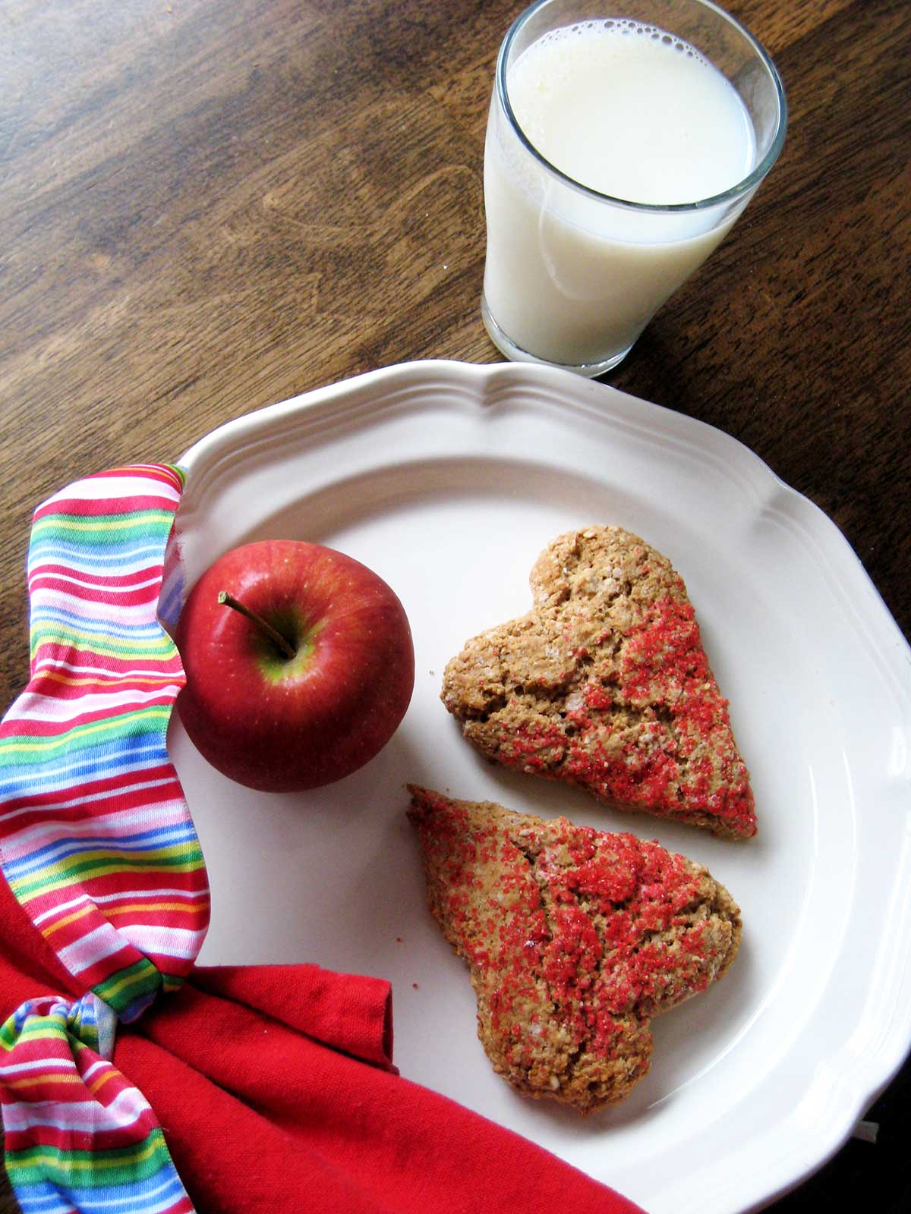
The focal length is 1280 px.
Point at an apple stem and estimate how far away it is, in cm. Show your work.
Location: (259, 623)
Edge pixels: (219, 592), (295, 653)
Apparent size = sqrt((295 - 219)**2 + (653 - 592)**2) = 97 px
Physical size ~ 2.6 cm
Distance = focal length * physical size / apparent size = 1280 * 2.6 / 97 = 34.3 cm
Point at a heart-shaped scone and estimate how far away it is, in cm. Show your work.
Location: (568, 941)
Edge pixels: (411, 788), (651, 1036)
Apparent size = sqrt((651 - 411)**2 + (1036 - 788)**2) = 345 px
Physical size ~ 9.8 cm
Distance = focal length * physical size / apparent size = 1280 * 9.8 / 345 = 36.4 cm
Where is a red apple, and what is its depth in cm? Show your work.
Location: (299, 677)
Edge pixels: (287, 790), (299, 543)
Apparent size = sqrt((299 - 287)**2 + (790 - 543)**2) = 247 px
Physical size ~ 6.7 cm
Distance = focal length * physical size / apparent size = 1280 * 6.7 / 247 = 34.7 cm
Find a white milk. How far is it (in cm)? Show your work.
Location: (616, 152)
Edge pixels: (546, 358), (660, 30)
Apparent size = sqrt((660 - 546)**2 + (358 - 30)**2) = 347 px
Physical size ~ 9.8 cm
Distance = focal length * physical size / apparent size = 1280 * 9.8 / 347 = 36.1 cm
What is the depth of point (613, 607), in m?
0.388
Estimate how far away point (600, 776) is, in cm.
37.7
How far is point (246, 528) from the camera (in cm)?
39.0
